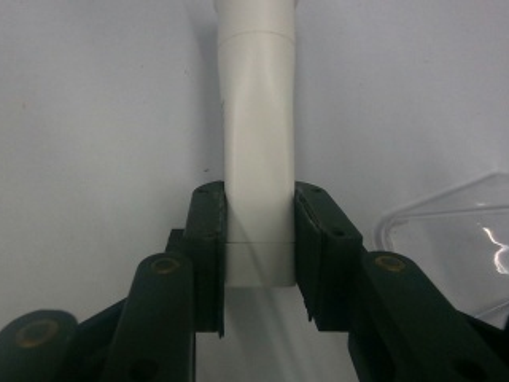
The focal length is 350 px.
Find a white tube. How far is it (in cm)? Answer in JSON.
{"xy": [255, 19], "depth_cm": 8.0}
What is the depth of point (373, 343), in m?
0.06
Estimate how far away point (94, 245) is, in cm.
10.4
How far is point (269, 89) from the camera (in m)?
0.08
